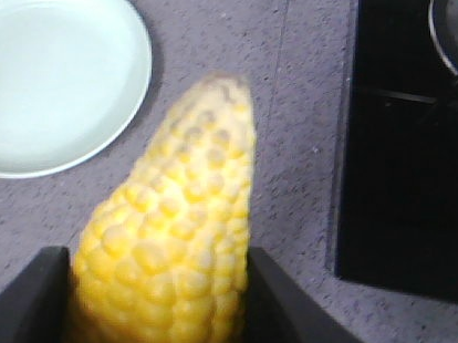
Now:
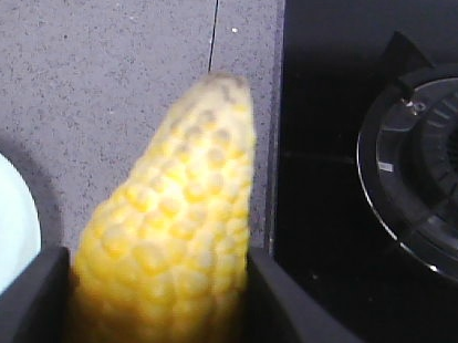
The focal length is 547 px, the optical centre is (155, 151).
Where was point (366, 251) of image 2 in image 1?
[434, 91]
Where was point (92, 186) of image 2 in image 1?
[190, 30]
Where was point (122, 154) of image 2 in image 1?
[217, 5]
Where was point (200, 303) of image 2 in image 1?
moved
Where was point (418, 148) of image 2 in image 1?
out of view
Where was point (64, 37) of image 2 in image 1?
out of view
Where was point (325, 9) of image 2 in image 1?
out of view
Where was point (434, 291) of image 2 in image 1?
out of view
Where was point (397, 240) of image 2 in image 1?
out of view
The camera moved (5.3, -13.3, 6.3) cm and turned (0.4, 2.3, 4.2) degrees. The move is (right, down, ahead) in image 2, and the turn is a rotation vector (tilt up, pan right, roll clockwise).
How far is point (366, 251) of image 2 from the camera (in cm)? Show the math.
Same point in image 1: (434, 91)
Lens distortion: small
Without the rotation = (434, 91) rotated by (-0.4, -2.3, -4.2) degrees = (402, 77)
Disparity in y = 77 - 251 = -174 px
Pixels from centre = 77 - 151 = -74 px
Depth = (focal length · move down - pixels from centre · move ahead) / disparity = (547 · (-13.3) - (-74) · 6.3) / (-174) = (-7275.1 - (-466.2)) / (-174) = -6808.9 / (-174) = 39.1 cm
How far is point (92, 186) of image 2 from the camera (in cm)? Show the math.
Same point in image 1: (190, 30)
Lens distortion: small
Without the rotation = (190, 30) rotated by (-0.4, -2.3, -4.2) degrees = (159, 33)
Disparity in y = 33 - 186 = -153 px
Pixels from centre = 33 - 151 = -118 px
Depth = (focal length · move down - pixels from centre · move ahead) / disparity = (547 · (-13.3) - (-118) · 6.3) / (-153) = (-7275.1 - (-743.4)) / (-153) = -6531.7 / (-153) = 42.7 cm
